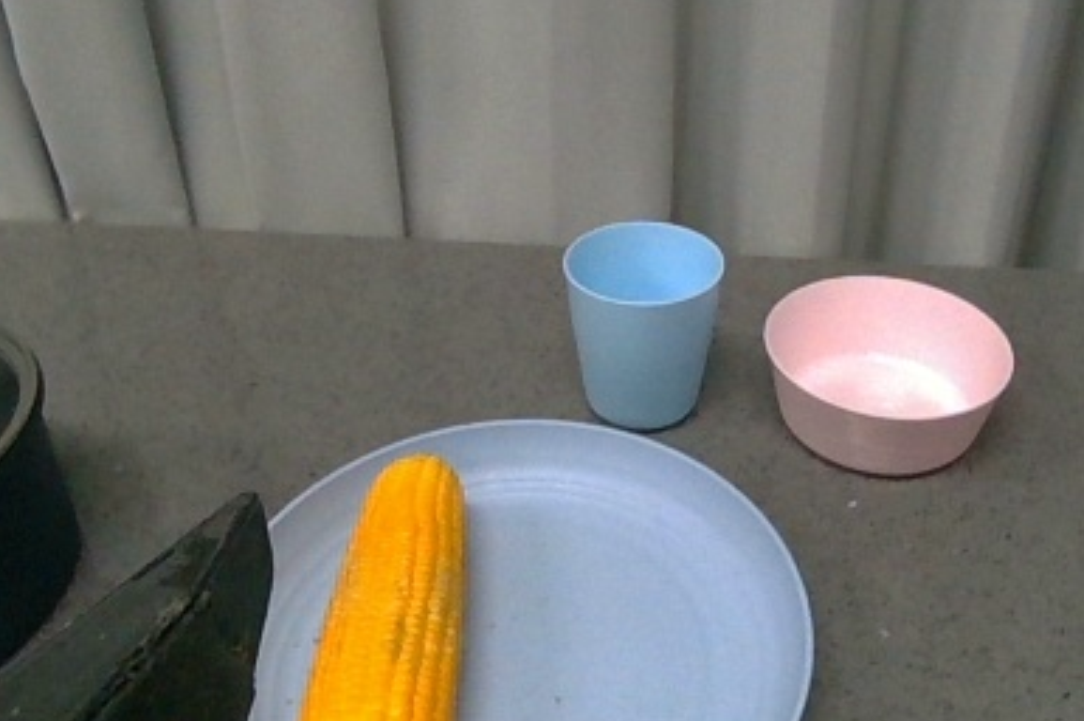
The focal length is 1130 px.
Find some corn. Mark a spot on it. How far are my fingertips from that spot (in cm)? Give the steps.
Where the fingertips would meet: pixel (706, 521), depth ≈ 10.0 cm
Corn: pixel (389, 637), depth ≈ 38.3 cm
Forward = object depth - fingertip depth = 38.3 - 10.0 = 28.3 cm
Right of the fingertips ≈ -8.6 cm
Down from the fingertips ≈ 10.4 cm
Total distance = sqrt(forward^2 + right^2 + down^2) = sqrt(28.3^2 + (-8.6)^2 + 10.4^2) = 31.4 cm
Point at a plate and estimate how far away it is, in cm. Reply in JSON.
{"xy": [618, 649], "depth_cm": 43.9}
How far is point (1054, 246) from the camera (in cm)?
73.4
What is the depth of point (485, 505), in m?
0.504
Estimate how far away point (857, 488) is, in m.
0.526
